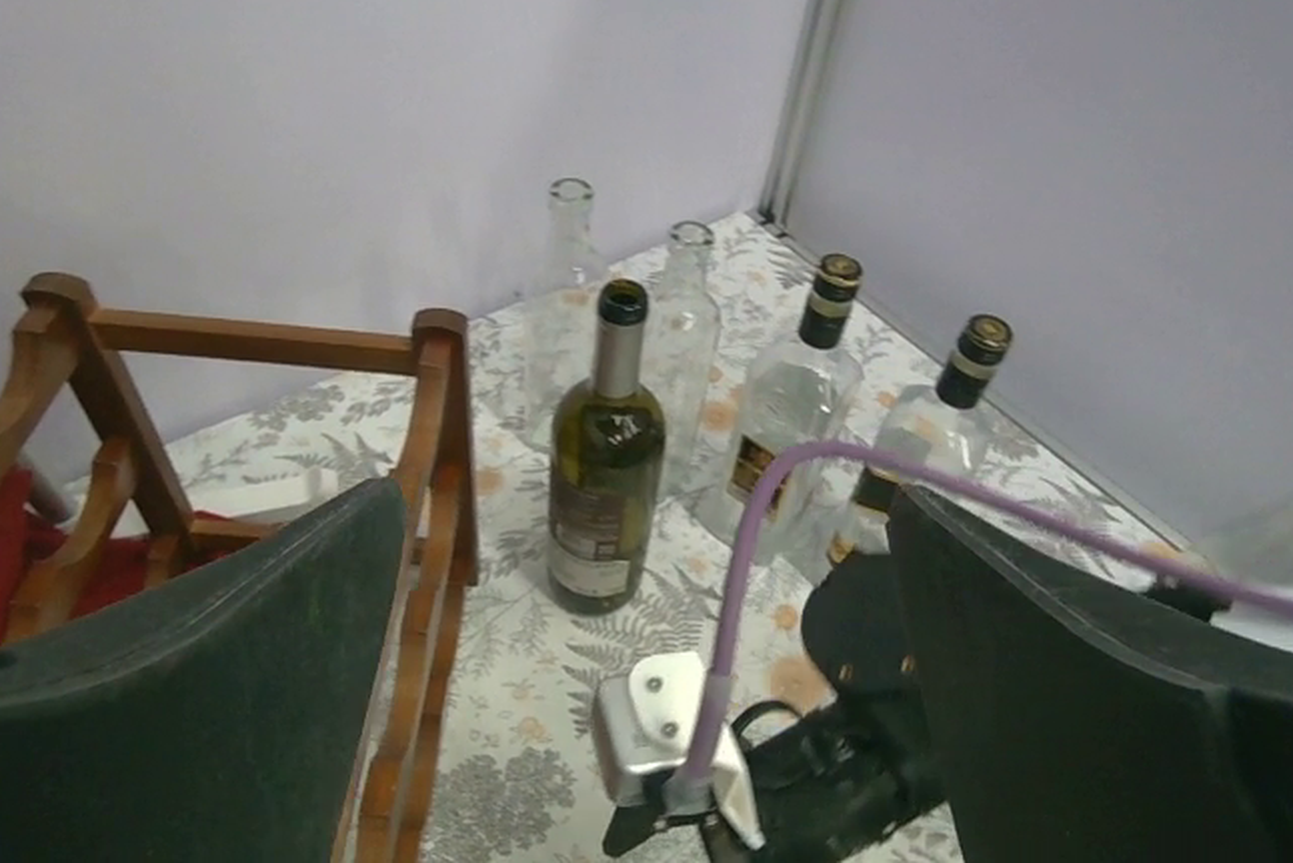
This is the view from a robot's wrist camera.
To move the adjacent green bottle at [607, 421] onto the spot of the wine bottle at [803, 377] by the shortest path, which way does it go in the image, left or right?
right

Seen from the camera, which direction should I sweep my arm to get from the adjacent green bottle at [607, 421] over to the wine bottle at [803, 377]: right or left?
right

